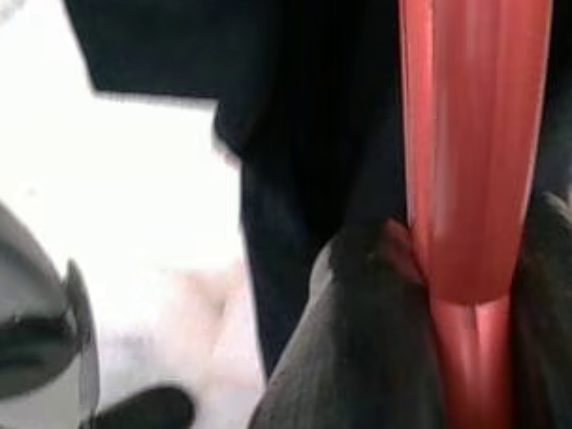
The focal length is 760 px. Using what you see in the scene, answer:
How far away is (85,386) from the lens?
546 mm

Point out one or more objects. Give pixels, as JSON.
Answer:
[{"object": "black garment", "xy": [281, 19]}, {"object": "red hanger bar", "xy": [475, 72]}]

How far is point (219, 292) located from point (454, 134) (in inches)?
32.97

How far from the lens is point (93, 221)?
938 mm

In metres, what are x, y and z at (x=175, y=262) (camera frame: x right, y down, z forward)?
(-0.126, 0.058, 0.908)

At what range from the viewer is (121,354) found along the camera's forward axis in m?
0.856

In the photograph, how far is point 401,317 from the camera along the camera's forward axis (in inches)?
2.51

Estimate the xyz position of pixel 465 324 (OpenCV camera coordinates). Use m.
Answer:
(0.016, 0.010, 0.065)

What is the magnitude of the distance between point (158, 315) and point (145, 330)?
0.022m

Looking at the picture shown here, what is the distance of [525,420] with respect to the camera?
0.060 metres

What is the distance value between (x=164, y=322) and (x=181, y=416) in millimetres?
114

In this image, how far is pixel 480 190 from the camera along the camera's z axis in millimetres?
61

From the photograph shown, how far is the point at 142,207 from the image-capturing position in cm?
94.3

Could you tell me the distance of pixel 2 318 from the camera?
0.452 metres
